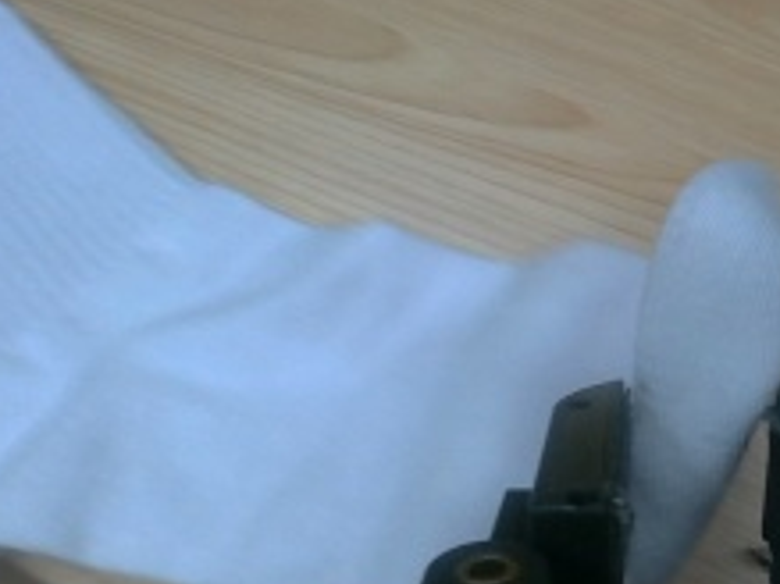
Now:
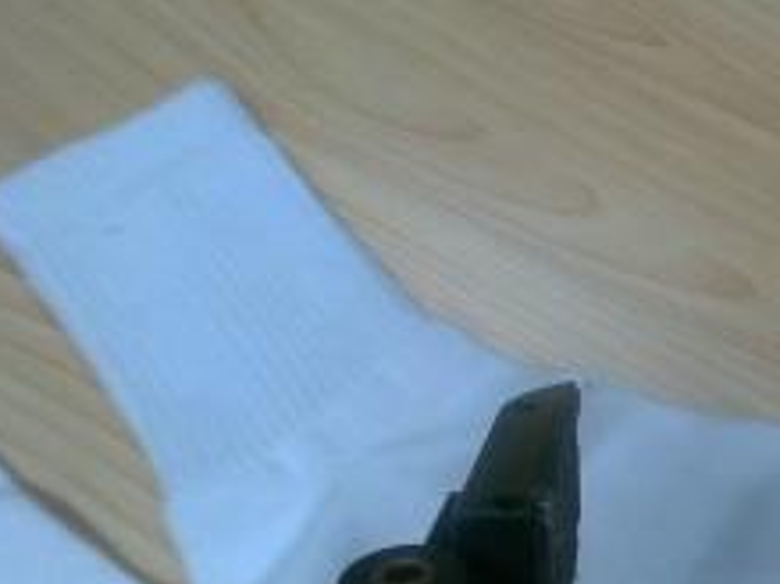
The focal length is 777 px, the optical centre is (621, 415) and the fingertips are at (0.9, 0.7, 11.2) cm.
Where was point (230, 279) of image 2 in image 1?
out of view
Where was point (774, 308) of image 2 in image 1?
[609, 132]
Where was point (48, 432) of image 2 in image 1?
out of view
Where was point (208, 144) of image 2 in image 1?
out of view
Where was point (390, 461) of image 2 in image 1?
[158, 344]
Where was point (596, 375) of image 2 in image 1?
[409, 225]
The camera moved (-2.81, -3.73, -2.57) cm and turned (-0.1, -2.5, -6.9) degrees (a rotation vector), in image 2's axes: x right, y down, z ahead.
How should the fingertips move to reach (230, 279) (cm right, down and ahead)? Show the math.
Same point in image 1: out of view, so can't triangulate
Depth by eye ~ 20.1 cm
Right of the camera = (x - centre x) * depth / focal length = (230 - 621) * 20.1 / 777 = -10.1 cm
Down from the camera = (y - centre y) * depth / focal length = (279 - 415) * 20.1 / 777 = -3.5 cm
Offset = (right, down, depth) - fingertips = (-10.1, -3.5, 20.1) - (0.9, 0.7, 11.2) = (-11.0, -4.2, 8.9) cm
Is that point where the fingertips would close? no
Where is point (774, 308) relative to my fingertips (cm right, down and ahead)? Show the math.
Same point in image 1: (609, 132)
Lens distortion: small
Without the rotation = (609, 132) rotated by (0.1, 2.5, 6.9) degrees = (677, 133)
Disparity in y = 133 - 308 = -175 px
Pixels from centre = 133 - 415 = -282 px
Depth = (focal length * move down - pixels from centre * move ahead) / disparity = (777 * (-3.73) - (-282) * (-2.57)) / (-175) = (-2898.21 - 724.74) / (-175) = -3622.95 / (-175) = 20.7 cm
Right of the camera = (x - centre x) * depth / focal length = (774 - 621) * 20.7 / 777 = 4.1 cm
Down from the camera = (y - centre y) * depth / focal length = (308 - 415) * 20.7 / 777 = -2.9 cm
Offset = (right, down, depth) - fingertips = (4.1, -2.9, 20.7) - (0.9, 0.7, 11.2) = (3.2, -3.6, 9.5) cm
Is that point where the fingertips would close? no
